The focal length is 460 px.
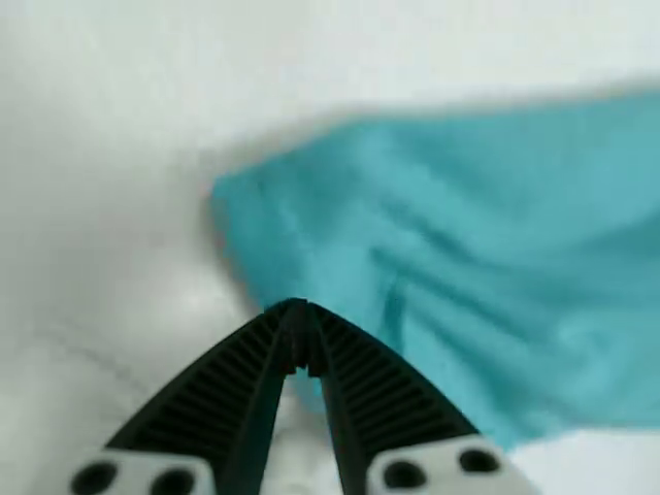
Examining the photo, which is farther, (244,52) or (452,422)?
(244,52)

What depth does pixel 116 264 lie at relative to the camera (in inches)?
5.97

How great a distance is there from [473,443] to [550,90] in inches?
3.87

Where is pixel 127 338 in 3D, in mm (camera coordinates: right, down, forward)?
(-71, 32, 164)

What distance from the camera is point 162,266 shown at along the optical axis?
0.499ft

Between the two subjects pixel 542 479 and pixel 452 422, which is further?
pixel 542 479

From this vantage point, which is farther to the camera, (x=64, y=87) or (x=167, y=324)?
(x=167, y=324)

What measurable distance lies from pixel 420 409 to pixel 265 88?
9.2 cm

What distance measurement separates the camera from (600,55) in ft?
0.409

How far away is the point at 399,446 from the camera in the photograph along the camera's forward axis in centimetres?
8.1

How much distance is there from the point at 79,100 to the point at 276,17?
60 mm

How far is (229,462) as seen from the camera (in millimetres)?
78

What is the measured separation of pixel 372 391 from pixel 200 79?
9.3 centimetres

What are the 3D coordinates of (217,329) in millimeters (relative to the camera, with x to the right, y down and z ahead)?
(-39, 29, 163)

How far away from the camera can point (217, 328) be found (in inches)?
6.40

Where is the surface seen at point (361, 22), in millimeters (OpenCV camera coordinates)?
(8, -59, 122)

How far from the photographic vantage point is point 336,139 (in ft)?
0.432

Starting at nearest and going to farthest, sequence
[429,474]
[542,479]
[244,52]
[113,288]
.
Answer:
[429,474], [244,52], [113,288], [542,479]

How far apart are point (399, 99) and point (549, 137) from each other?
0.147ft

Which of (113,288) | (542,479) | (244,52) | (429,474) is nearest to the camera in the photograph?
(429,474)

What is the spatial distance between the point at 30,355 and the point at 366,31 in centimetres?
15.4

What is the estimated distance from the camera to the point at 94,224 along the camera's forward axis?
0.146 m

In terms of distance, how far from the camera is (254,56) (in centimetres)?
12.5
